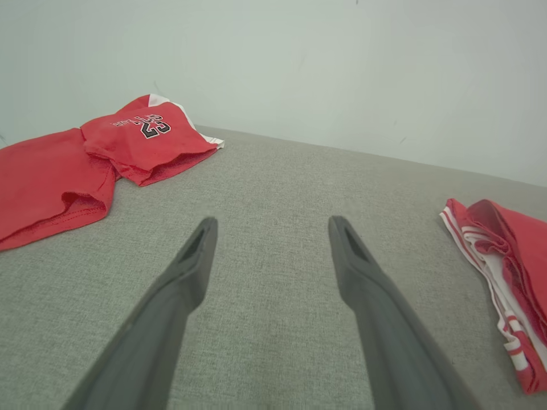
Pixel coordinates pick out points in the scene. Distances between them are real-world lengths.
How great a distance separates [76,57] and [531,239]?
870 millimetres

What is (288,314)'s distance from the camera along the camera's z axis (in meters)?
0.198

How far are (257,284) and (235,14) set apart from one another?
575 millimetres

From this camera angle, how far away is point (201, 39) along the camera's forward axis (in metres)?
0.589

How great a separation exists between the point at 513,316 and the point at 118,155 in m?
0.397

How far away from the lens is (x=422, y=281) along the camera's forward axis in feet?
0.774

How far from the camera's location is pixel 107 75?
0.635 m

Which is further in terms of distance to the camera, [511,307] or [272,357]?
[511,307]

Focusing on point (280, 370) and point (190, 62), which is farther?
point (190, 62)

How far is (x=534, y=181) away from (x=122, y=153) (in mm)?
914

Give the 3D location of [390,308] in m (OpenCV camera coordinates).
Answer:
(0.030, 0.026, 0.069)

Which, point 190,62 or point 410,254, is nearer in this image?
point 410,254

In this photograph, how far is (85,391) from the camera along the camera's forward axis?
0.048 metres

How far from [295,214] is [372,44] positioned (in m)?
0.481

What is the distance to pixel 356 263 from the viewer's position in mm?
84

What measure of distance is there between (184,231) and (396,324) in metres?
0.214

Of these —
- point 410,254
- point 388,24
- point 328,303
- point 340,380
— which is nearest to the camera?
point 340,380

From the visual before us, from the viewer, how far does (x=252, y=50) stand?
1.946 ft

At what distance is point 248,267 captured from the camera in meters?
0.223

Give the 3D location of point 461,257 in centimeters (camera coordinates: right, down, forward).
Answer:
(18.6, 5.2, 26.7)

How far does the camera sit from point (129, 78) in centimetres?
63.6

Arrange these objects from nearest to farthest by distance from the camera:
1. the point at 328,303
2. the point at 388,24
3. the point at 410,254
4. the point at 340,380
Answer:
the point at 340,380, the point at 328,303, the point at 410,254, the point at 388,24

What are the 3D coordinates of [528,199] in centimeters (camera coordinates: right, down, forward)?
(39.4, -0.9, 41.3)
